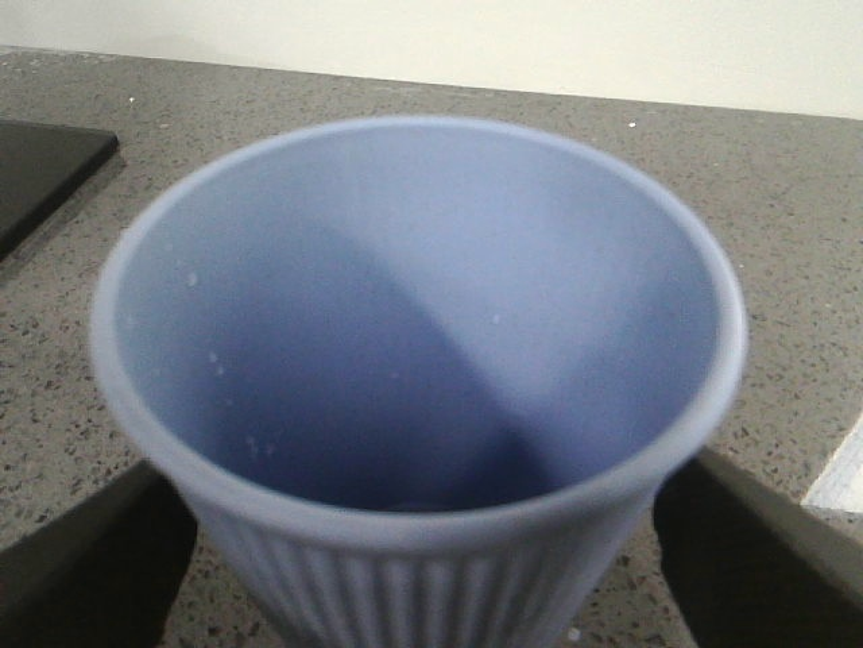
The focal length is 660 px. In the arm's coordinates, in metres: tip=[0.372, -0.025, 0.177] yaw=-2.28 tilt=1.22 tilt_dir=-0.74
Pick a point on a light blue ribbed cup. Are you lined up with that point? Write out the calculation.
Light blue ribbed cup: pixel (420, 351)
Where the gripper would land if it went straight down: (424, 645)
Gap right in the picture ≈ -0.005 m
Gap up in the picture ≈ 0.026 m
Picture right, in the arm's axes = (cos(yaw), sin(yaw)) = (cos(-2.28), sin(-2.28)) = (-0.651, -0.759)
Picture up, in the arm's axes = (-sin(yaw), cos(yaw)) = (0.759, -0.651)
Move = gap right · picture right + gap up · picture up = -0.005 · (-0.651, -0.759) + 0.026 · (0.759, -0.651) = (0.023, -0.013) m
New position = tip + move = (0.372, -0.025) + (0.023, -0.013) = (0.395, -0.038) m
Length of the move = √(0.023² + (-0.013)²) = 0.026 m
Lined up (within 0.02 m)? 0.026 ≥ 0.02, so no
